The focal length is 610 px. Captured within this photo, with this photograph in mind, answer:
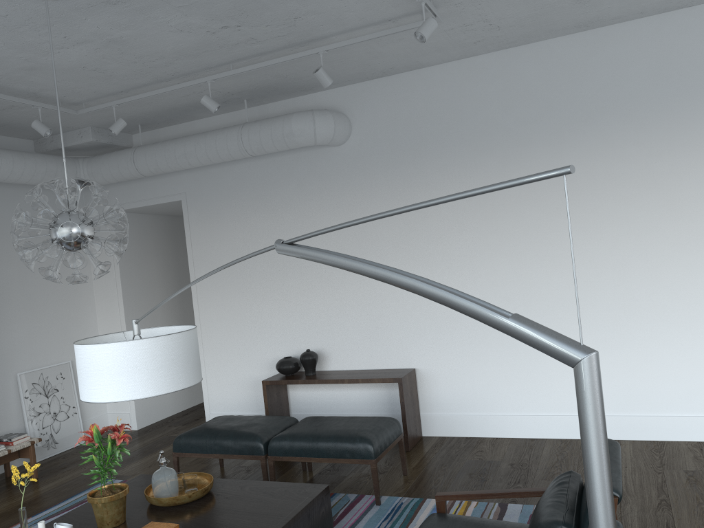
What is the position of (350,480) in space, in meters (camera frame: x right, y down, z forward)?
(-0.01, 1.62, 4.57)

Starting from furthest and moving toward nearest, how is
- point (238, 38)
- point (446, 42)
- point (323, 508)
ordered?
point (446, 42)
point (238, 38)
point (323, 508)

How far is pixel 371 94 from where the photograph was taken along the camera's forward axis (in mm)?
5480

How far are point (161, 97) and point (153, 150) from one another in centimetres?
74

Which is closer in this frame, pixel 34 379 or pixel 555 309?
pixel 555 309

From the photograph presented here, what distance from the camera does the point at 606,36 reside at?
4.71 m

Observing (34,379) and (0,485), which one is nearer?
(0,485)

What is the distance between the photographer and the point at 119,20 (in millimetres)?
3656

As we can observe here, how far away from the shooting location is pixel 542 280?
16.4 feet

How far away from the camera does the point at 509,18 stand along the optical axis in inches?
170

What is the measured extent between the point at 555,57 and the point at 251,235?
318 centimetres

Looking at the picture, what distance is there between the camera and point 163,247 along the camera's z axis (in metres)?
7.45

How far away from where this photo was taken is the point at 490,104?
508 cm

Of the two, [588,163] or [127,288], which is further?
[127,288]

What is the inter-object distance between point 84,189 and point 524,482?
553 centimetres

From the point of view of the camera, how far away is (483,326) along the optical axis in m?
5.20

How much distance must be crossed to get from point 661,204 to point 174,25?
370cm

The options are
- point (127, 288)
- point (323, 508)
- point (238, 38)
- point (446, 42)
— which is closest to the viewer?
point (323, 508)

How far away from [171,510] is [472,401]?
9.28 ft

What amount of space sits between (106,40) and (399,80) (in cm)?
248

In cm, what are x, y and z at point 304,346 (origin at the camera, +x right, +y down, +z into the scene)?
(-46, 79, 589)

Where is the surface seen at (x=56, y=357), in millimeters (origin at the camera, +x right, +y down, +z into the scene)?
(-3091, 980, 6367)

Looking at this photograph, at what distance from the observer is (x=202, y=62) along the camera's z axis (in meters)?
4.54
